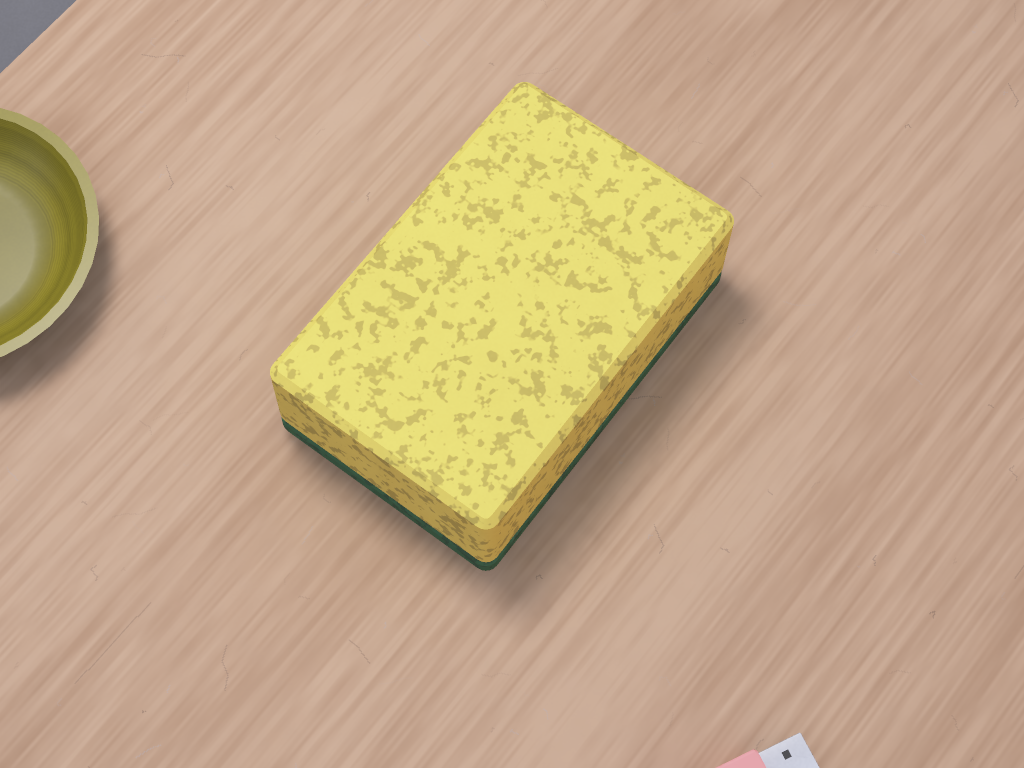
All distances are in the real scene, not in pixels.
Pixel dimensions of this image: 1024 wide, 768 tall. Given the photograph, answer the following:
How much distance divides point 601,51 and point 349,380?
0.137 metres

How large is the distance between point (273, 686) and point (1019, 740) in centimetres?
18.1

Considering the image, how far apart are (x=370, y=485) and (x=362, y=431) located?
0.099 ft

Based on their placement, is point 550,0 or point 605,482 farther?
point 550,0

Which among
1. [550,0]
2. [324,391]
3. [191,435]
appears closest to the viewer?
[324,391]

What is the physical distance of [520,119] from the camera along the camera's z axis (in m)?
0.501

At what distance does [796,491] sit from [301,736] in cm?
13.8

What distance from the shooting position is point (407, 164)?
536 millimetres

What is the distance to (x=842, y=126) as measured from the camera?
1.778 feet

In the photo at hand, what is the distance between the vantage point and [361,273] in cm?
48.4

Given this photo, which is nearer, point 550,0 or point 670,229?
point 670,229

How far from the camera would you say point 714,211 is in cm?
49.1

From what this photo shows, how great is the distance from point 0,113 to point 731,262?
198 mm

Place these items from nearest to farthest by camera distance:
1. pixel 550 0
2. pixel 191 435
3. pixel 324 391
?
pixel 324 391, pixel 191 435, pixel 550 0

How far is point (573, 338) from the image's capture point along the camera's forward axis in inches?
18.80

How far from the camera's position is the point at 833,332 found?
20.38 inches

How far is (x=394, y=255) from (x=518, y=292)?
3.2 cm

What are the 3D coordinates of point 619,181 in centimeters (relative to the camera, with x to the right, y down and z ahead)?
(2.7, -5.1, 49.4)

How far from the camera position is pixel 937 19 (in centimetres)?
55.6

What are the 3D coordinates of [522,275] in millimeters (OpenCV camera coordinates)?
(3, -27, 484)

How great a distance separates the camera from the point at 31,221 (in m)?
0.523

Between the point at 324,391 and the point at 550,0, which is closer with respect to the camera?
the point at 324,391

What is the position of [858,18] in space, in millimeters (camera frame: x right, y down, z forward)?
(98, -103, 555)
